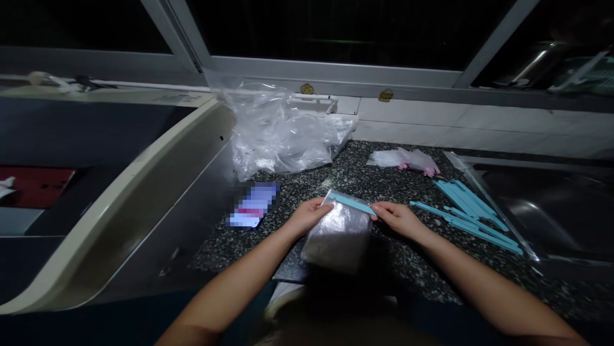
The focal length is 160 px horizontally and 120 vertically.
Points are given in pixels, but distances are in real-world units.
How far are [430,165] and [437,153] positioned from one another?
0.477 ft

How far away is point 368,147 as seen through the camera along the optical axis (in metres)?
0.613

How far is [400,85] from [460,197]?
451mm

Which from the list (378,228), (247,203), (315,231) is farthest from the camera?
(247,203)

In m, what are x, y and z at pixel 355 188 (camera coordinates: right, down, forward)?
(0.140, 0.058, 0.457)

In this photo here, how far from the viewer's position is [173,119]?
1.191 feet

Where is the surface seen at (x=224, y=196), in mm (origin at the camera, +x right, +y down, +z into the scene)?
(-222, 85, 460)

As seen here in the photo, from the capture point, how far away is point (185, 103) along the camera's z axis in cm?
41.8

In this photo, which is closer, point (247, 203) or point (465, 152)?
point (247, 203)

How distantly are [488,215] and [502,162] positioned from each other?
0.359 m

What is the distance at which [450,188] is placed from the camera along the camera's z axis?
433 mm

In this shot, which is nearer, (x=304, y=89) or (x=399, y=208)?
(x=399, y=208)

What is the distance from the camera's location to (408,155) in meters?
0.489

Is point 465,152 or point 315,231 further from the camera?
point 465,152

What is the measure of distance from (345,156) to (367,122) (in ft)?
0.609

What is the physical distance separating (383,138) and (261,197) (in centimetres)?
53.3

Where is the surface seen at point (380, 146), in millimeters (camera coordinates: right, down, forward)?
(284, -135, 614)

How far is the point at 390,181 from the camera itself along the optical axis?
0.475 meters

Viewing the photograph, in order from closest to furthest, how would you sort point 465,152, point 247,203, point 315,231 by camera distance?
1. point 315,231
2. point 247,203
3. point 465,152

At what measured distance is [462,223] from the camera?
0.355m

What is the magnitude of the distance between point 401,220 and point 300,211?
0.594 ft

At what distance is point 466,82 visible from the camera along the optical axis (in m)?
0.441

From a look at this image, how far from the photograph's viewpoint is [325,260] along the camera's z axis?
29.5 cm
